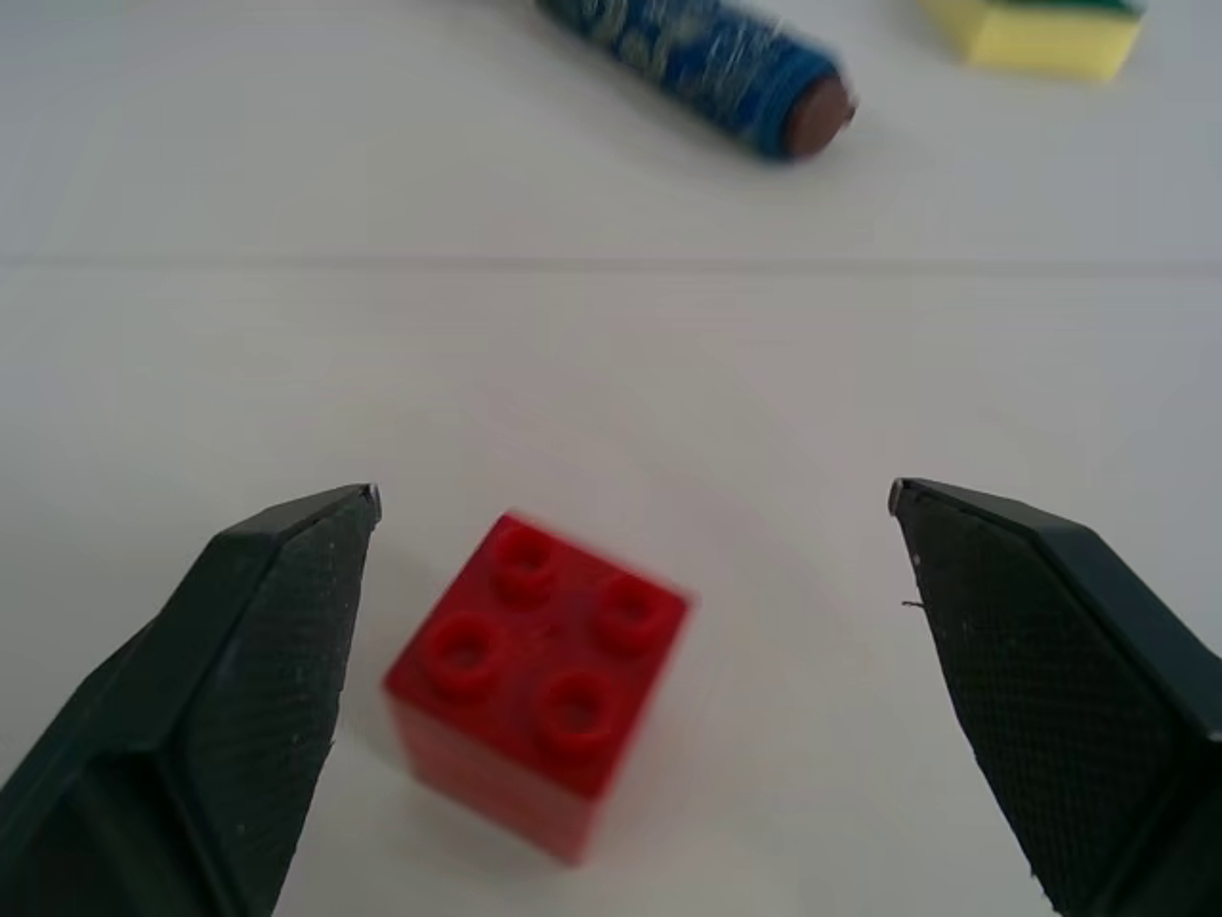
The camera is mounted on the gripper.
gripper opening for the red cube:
1.3 in
